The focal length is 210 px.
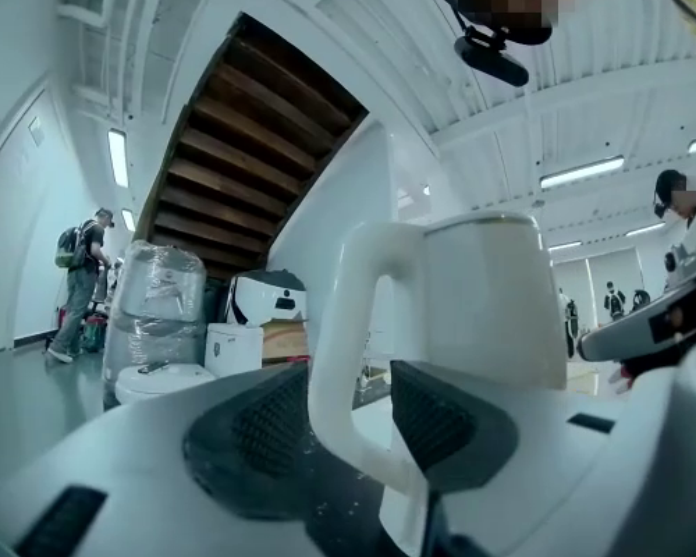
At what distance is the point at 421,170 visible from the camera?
2.086m

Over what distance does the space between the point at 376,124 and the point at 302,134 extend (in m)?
0.675

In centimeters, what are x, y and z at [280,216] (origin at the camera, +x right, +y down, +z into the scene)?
(-70.9, -63.9, 207.3)

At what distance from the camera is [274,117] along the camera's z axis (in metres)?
1.353

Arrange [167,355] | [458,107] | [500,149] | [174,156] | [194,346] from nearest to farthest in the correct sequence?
[167,355]
[194,346]
[174,156]
[458,107]
[500,149]

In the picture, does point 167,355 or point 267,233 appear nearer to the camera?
point 167,355

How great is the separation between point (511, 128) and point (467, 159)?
2.060 ft

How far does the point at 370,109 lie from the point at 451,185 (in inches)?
45.77

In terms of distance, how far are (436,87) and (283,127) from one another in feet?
4.486

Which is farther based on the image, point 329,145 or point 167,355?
point 329,145

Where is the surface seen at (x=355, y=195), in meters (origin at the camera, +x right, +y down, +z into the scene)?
(0.061, -0.677, 1.629)

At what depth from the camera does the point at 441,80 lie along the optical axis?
120.3 centimetres

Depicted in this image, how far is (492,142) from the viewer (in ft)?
5.696

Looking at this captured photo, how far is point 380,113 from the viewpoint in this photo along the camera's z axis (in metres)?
1.407

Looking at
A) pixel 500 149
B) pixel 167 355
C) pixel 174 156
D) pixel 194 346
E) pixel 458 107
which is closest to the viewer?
pixel 167 355

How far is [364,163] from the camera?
1626 millimetres

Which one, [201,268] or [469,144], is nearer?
[201,268]

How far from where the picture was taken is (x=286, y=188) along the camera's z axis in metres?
1.841

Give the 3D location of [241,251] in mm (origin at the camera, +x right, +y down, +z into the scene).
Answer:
(-1263, -305, 2326)

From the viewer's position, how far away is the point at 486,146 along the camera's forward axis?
1.809 m

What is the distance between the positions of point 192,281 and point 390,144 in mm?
1781

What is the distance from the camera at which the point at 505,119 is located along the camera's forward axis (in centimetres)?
129.6

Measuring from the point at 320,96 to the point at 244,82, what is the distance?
1.954 feet
